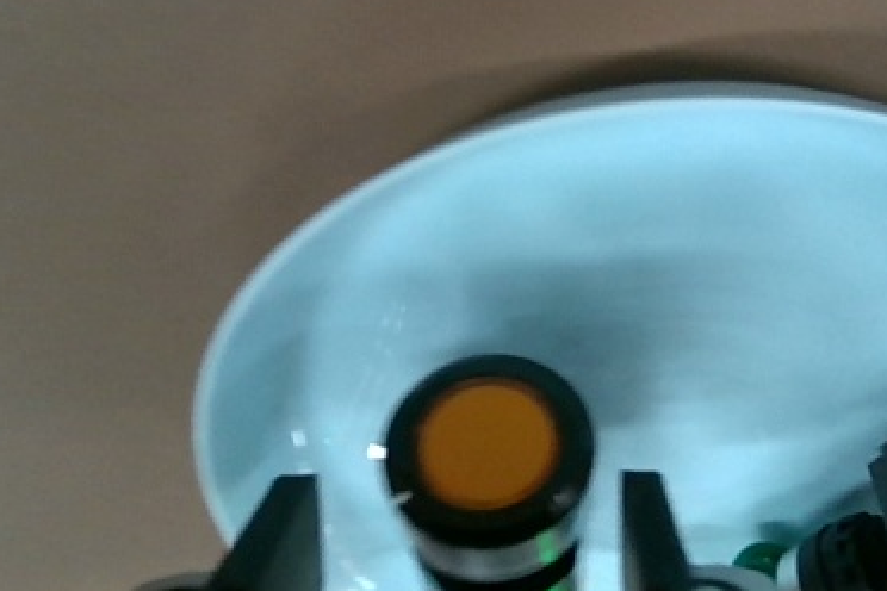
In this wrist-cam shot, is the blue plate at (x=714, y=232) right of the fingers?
Yes
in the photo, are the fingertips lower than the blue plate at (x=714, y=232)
Yes
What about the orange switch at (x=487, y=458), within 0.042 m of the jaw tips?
Yes
